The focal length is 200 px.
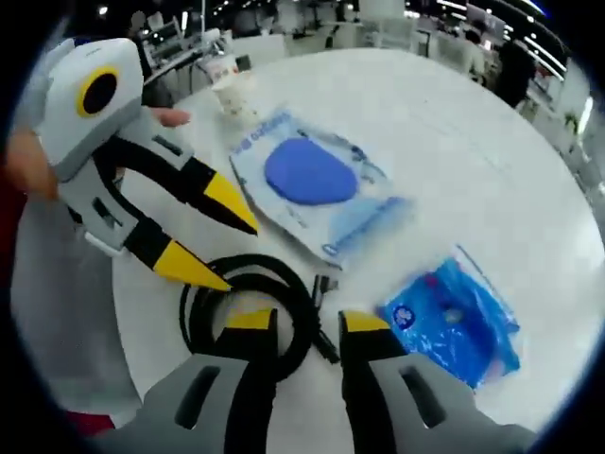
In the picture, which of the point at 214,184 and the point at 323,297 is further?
the point at 323,297

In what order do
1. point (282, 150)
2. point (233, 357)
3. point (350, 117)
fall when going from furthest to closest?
point (350, 117) → point (282, 150) → point (233, 357)

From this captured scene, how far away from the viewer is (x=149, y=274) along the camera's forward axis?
16.7 centimetres

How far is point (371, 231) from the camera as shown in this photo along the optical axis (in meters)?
0.146

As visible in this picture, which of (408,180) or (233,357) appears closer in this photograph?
(233,357)

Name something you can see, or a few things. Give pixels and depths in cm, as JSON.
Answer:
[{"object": "paper cup", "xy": [232, 95], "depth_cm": 22.5}, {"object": "blue bag", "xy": [453, 322], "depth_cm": 10.7}]

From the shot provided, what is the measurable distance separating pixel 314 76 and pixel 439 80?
15.19 inches

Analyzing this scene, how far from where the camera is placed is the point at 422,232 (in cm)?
16.3

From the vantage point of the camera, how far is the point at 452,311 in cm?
10.8

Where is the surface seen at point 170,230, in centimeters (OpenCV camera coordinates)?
(-15.9, 0.8, 19.5)

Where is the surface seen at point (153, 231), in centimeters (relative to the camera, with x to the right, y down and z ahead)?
(-8.3, 0.4, 8.6)

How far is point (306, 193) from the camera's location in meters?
0.184

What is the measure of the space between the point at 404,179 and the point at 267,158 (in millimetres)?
154

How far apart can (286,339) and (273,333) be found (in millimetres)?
52

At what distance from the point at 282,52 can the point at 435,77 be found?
5.665 feet

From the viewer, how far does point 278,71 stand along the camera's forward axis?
1.466ft

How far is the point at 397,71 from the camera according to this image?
40.7 centimetres

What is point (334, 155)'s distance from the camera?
211 millimetres
